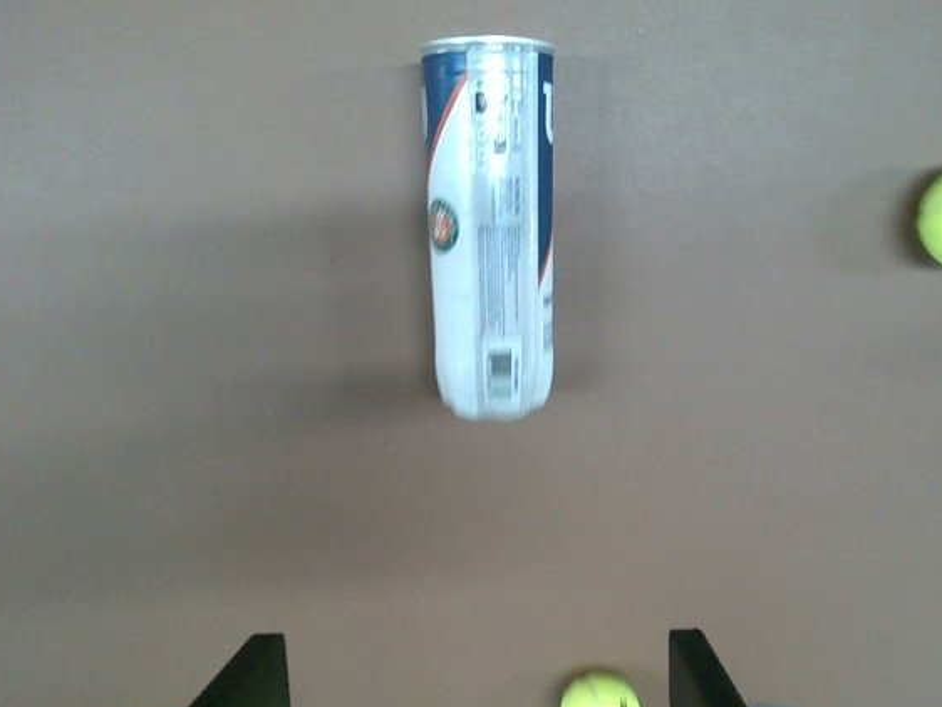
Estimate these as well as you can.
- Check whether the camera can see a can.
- yes
